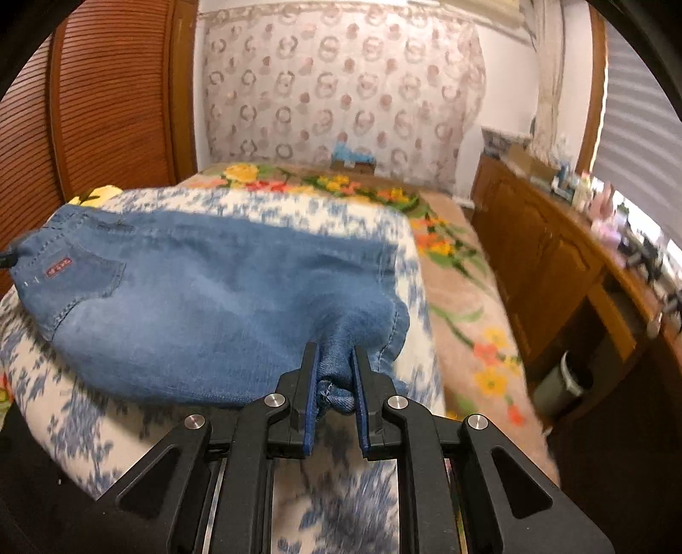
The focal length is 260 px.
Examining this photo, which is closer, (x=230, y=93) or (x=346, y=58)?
(x=346, y=58)

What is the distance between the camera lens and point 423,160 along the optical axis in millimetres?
1844

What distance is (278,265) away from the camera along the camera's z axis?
256mm

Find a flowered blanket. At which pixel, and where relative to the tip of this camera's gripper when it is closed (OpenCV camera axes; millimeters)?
(465, 299), offset (373, 12, 552)

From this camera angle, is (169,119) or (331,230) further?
(169,119)

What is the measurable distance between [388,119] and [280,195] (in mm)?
1763

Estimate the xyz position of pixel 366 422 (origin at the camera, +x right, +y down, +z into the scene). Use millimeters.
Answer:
(10, 42, 71)

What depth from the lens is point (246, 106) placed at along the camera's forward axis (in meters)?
1.748

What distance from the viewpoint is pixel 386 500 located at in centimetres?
12.2

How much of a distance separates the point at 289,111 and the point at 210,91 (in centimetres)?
78.5

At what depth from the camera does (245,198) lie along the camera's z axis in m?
0.431

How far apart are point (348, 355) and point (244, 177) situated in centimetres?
138.2

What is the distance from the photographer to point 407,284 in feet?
0.938

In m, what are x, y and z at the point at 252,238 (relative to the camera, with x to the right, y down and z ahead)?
(-0.089, -0.049, 0.280)

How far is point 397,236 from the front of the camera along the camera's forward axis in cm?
36.6

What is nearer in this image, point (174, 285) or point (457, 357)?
point (174, 285)

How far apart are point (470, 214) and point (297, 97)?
5.527 ft

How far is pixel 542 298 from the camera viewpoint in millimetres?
957
